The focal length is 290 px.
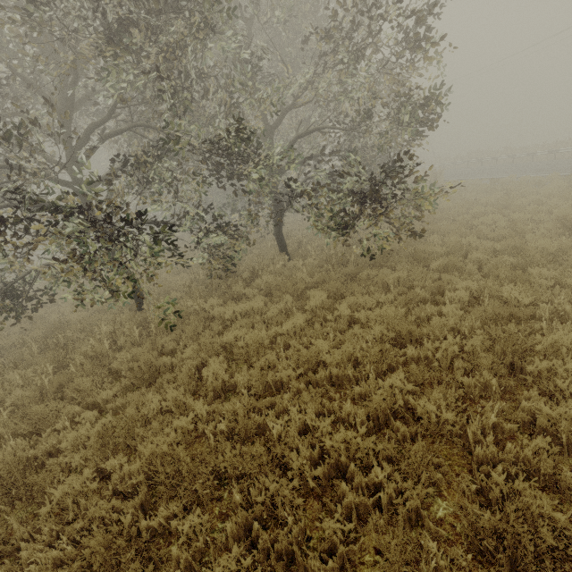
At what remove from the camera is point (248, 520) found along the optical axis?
3.23 metres

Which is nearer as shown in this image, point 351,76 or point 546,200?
point 351,76

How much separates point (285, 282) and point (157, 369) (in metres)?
4.70

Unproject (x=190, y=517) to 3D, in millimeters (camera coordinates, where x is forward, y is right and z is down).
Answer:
(3285, -1093, 2654)

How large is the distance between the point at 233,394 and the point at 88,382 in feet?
9.74

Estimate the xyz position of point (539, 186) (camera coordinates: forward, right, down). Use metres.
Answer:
(16.16, 14.31, -5.63)

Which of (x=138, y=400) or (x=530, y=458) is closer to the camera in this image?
(x=530, y=458)

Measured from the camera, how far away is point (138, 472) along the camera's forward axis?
4102mm

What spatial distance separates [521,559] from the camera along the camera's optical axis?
8.32ft

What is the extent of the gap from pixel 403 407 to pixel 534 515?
1.89m

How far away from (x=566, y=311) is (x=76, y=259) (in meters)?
9.52

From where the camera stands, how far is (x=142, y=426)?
197 inches

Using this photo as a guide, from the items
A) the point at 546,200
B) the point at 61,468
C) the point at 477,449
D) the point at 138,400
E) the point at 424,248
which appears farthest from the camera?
the point at 546,200

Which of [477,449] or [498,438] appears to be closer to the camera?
[477,449]

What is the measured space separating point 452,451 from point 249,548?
2.68 meters

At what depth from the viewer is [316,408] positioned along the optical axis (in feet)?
14.6

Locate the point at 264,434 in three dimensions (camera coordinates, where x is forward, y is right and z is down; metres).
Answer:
(4.54, -0.33, 2.36)

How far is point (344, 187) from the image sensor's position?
8.00 m

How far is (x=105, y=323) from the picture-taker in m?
9.26

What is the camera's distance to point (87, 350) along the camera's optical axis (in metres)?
7.07

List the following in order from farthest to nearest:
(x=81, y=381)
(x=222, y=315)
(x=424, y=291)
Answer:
1. (x=222, y=315)
2. (x=424, y=291)
3. (x=81, y=381)

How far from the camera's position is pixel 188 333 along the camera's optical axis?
292 inches

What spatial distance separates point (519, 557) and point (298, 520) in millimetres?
2040
